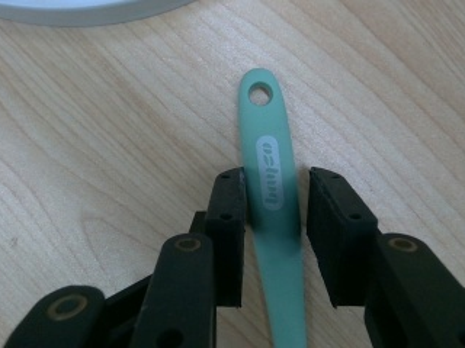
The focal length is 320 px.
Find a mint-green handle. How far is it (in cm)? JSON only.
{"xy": [263, 119], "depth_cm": 10.4}
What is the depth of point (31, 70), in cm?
10.6
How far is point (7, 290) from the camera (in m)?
0.111
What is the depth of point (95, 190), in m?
0.110
